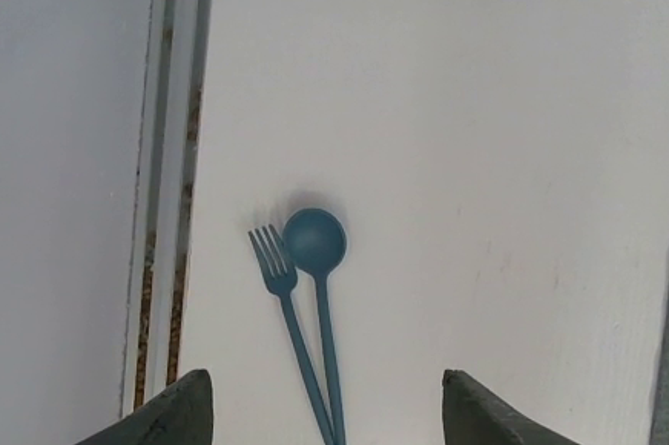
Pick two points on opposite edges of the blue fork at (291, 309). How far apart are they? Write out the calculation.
Actual size ~ 15.3 cm
Edge pixels: (264, 228), (334, 437)
Size in the image = sqrt((334 - 264)**2 + (437 - 228)**2) = 220 px
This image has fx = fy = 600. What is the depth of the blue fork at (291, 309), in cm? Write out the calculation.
Distance from the camera = focal length * actual size / size in the image = 600 * 15.3 / 220 = 41.7 cm
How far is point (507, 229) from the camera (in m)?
0.385
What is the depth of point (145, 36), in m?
0.462
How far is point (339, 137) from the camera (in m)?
0.398
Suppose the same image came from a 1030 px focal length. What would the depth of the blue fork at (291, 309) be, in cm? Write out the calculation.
Distance from the camera = focal length * actual size / size in the image = 1030 * 15.3 / 220 = 71.6 cm
